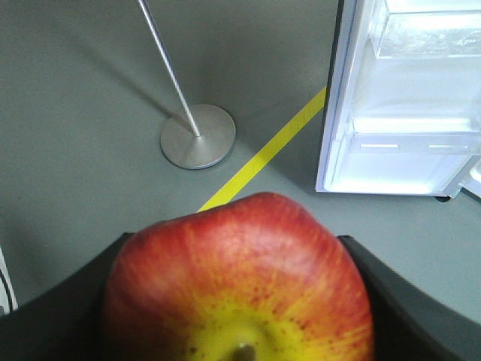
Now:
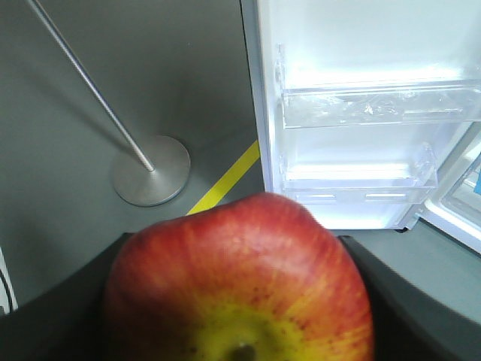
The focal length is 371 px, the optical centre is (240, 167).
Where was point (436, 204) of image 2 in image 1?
[480, 174]
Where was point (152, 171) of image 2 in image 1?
[198, 136]
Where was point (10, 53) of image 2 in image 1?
[57, 24]
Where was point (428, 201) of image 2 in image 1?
[474, 169]
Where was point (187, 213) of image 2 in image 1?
[232, 177]
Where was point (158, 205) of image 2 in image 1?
[204, 169]
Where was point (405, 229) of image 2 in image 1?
[448, 197]
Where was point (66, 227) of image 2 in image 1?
[116, 185]
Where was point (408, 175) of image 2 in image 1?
[469, 129]
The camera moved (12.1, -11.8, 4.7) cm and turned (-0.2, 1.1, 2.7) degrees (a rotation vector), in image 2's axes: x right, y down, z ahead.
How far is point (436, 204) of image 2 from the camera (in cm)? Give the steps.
In image 1: (480, 174)
Lens distortion: small
Without the rotation = (480, 174) rotated by (0.2, -1.1, -2.7) degrees = (470, 162)
Shift in y = 162 - 204 = -42 px
Pixels from centre = 162 - 167 = -5 px
Depth = (focal length * move down - pixels from centre * move ahead) / shift = (371 * (-11.8) - (-5) * 4.7) / (-42) = (-4377.8 - (-23.5)) / (-42) = -4354.3 / (-42) = 103.7 cm
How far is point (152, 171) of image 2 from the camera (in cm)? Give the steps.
In image 1: (198, 136)
Lens distortion: small
Without the rotation = (198, 136) rotated by (0.2, -1.1, -2.7) degrees = (189, 137)
Shift in x = 189 - 152 = 37 px
Pixels from centre = 189 - 240 = -51 px
Depth = (focal length * move right - pixels from centre * move ahead) / shift = (371 * 12.1 - (-51) * 4.7) / 37 = (4489.1 - (-239.7)) / 37 = 4728.8 / 37 = 127.8 cm
